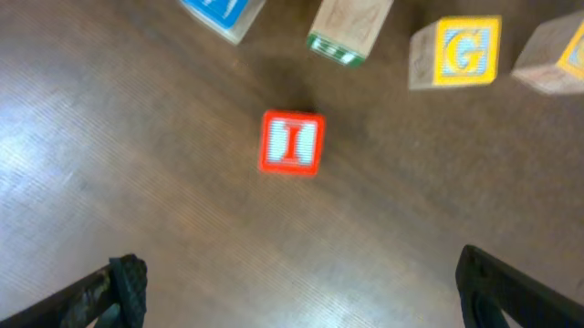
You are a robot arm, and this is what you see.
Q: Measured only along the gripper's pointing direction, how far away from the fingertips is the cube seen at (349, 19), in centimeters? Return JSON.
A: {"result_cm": 8.5}
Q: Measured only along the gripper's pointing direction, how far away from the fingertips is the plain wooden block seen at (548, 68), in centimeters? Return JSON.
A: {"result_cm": 8.9}
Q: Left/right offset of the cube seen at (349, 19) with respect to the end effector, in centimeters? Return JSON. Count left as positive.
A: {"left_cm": -2.8}
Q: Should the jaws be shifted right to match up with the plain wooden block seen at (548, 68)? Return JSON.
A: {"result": true}
